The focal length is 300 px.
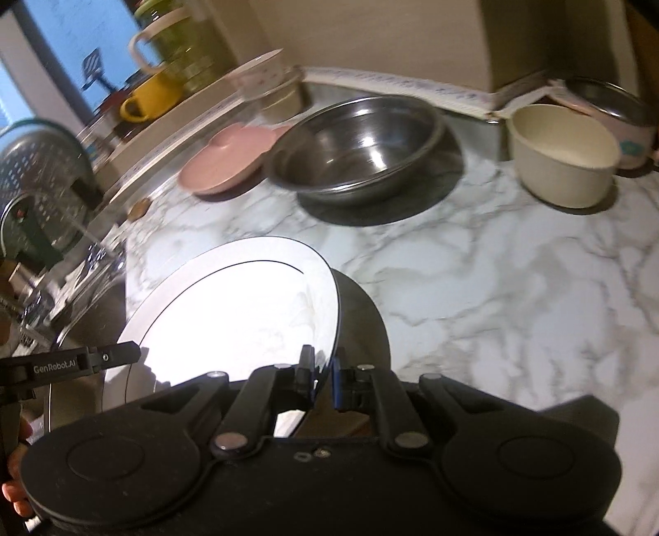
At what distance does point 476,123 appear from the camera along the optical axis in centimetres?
24.0

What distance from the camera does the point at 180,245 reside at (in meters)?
0.371

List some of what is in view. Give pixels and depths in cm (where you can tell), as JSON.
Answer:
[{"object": "plate", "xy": [231, 313], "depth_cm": 20.1}, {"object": "yellow mug", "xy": [153, 99], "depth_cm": 44.3}, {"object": "cream pot", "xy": [564, 157]}, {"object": "pink pan", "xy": [610, 111]}]

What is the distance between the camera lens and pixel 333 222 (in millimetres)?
288

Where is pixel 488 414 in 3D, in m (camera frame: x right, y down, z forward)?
(0.039, 0.032, 0.061)

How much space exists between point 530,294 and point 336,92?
408 millimetres

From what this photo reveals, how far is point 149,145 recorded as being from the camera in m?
0.489

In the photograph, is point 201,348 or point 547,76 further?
point 547,76

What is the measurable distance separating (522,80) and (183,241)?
1.482ft

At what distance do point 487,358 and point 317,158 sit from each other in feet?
0.923

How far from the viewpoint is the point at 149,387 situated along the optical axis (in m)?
0.180

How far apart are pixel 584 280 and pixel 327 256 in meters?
0.215

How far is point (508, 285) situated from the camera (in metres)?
0.190

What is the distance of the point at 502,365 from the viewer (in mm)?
162

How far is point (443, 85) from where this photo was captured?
0.256 metres

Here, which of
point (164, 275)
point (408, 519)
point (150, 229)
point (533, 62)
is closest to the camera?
point (408, 519)

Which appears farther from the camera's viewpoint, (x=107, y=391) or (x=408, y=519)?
(x=107, y=391)

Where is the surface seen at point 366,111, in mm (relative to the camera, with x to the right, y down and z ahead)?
(51, -202, 325)
